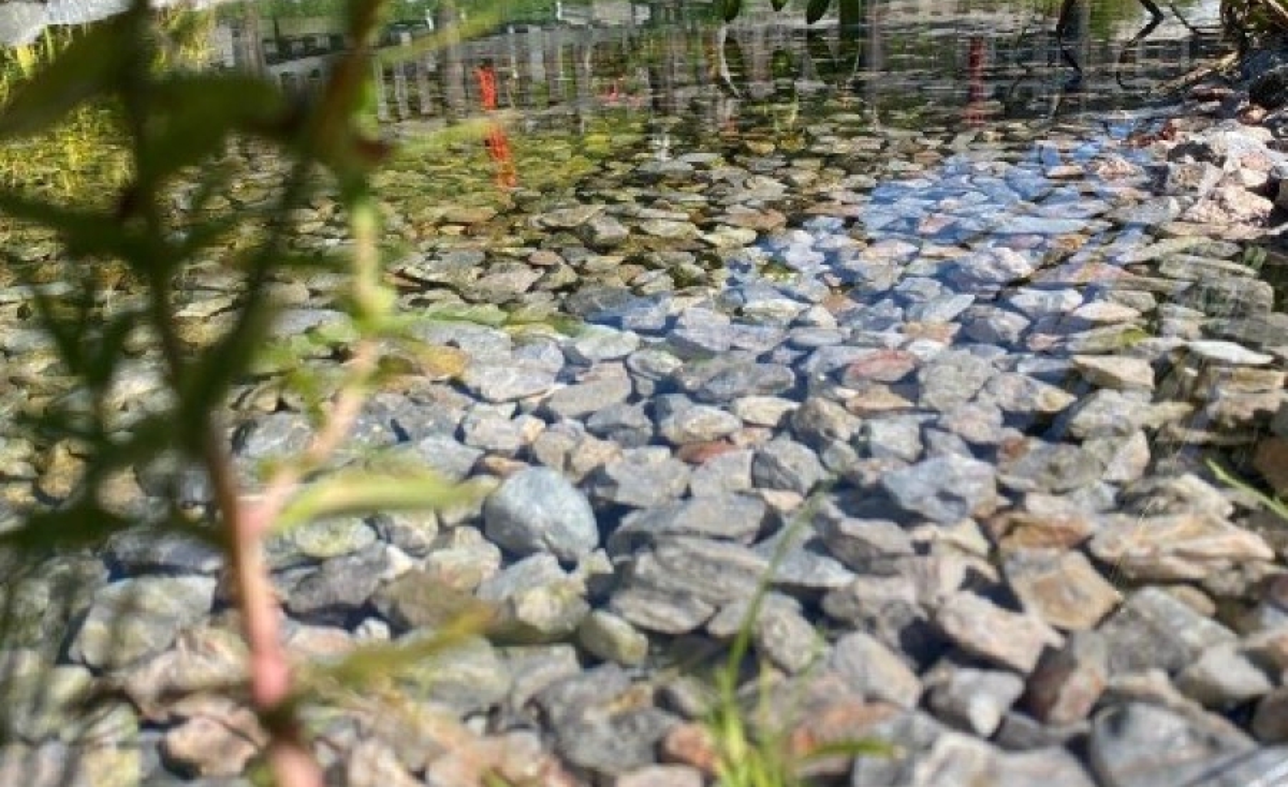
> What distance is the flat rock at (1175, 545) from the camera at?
122.9 cm.
